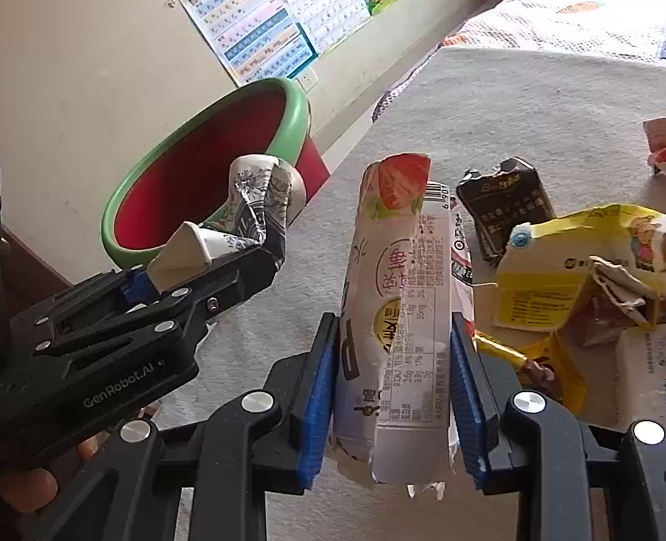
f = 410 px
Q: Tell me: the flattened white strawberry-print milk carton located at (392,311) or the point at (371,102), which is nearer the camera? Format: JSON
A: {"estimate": "flattened white strawberry-print milk carton located at (392,311)"}
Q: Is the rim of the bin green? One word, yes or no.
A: Yes
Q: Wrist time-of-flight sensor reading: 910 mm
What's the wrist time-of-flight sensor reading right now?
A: The wrist time-of-flight sensor reads 910 mm.
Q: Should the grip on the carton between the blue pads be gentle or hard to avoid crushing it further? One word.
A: Gentle
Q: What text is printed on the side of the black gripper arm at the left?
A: GenRobot.AI
